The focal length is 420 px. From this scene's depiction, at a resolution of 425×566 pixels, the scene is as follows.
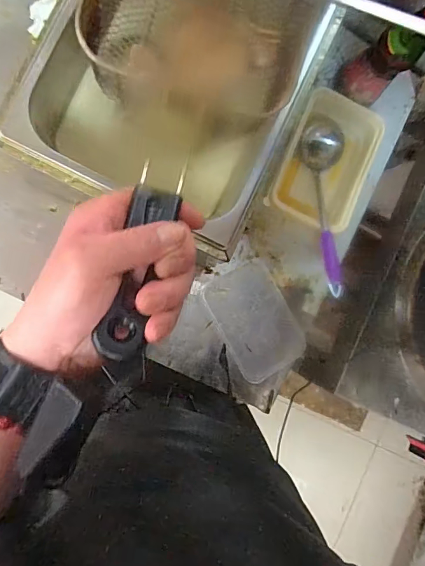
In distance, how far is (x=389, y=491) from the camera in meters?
1.597

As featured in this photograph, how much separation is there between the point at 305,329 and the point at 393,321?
15.2cm

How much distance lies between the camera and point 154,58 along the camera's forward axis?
435mm

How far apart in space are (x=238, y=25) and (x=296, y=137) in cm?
18.9

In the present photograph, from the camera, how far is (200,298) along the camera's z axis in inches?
24.11

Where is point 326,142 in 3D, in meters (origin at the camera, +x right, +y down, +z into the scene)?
(0.168, -0.207, 0.615)

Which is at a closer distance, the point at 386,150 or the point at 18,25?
the point at 18,25

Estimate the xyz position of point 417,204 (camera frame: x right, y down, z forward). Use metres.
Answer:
(0.340, -0.130, 0.691)

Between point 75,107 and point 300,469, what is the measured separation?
1356 mm

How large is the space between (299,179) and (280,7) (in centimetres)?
24.4

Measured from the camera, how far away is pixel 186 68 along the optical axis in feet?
1.450

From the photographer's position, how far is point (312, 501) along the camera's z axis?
4.827 ft

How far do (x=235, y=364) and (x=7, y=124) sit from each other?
0.416 m

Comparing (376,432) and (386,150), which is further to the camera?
(376,432)

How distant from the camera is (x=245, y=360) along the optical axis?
2.018 feet

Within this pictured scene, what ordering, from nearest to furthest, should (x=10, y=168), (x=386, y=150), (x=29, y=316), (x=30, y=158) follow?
(x=29, y=316)
(x=30, y=158)
(x=10, y=168)
(x=386, y=150)

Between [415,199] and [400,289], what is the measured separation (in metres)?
0.157

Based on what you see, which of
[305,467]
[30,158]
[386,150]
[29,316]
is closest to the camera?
[29,316]

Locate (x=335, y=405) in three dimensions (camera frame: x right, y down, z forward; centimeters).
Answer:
(41.7, 41.5, 141.2)

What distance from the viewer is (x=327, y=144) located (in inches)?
24.21

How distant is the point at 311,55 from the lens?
0.485m

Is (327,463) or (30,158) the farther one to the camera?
(327,463)

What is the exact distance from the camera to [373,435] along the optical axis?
1.565m
